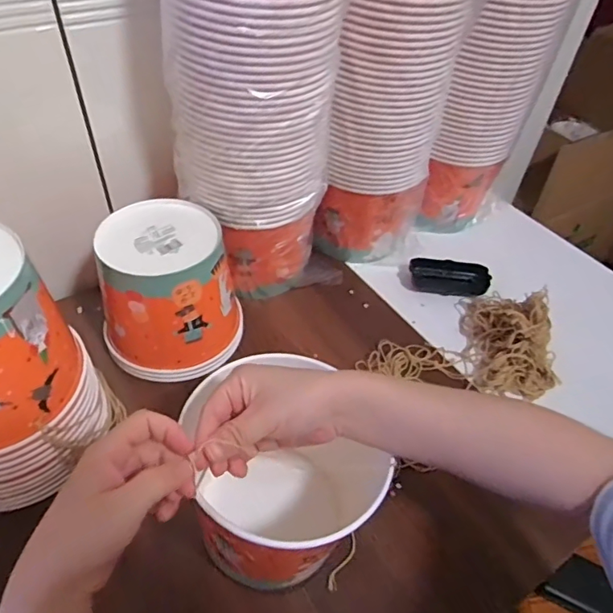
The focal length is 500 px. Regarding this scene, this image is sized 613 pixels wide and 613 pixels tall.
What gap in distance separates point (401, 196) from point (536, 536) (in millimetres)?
422

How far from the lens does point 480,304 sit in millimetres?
672

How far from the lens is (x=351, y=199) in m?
0.660

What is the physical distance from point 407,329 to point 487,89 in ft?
1.062

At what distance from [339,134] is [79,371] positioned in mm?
384

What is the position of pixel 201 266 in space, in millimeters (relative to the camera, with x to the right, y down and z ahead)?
(-108, -41, 518)

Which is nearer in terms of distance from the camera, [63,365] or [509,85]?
[63,365]

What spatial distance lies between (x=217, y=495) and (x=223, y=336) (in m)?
0.183

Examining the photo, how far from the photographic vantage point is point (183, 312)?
0.528m

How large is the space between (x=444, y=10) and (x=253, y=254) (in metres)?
0.327

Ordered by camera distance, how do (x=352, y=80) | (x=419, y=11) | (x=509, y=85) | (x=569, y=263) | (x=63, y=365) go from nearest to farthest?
1. (x=63, y=365)
2. (x=419, y=11)
3. (x=352, y=80)
4. (x=509, y=85)
5. (x=569, y=263)

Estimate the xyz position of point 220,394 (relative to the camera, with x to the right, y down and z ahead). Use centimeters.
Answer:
(-5.9, 6.0, 34.5)

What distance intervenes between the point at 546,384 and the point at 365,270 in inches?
10.99

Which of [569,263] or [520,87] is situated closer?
[520,87]

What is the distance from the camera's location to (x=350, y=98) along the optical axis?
56.0cm

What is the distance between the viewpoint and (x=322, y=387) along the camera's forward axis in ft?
1.176

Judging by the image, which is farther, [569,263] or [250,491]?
[569,263]

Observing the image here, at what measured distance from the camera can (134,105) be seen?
0.580 meters

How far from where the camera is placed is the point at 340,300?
708 millimetres

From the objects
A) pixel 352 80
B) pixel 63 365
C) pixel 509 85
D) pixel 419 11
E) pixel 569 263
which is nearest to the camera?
pixel 63 365

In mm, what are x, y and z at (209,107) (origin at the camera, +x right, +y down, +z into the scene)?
(-92, -190, 481)

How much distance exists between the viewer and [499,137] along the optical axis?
68.8cm

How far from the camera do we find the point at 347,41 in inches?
20.15
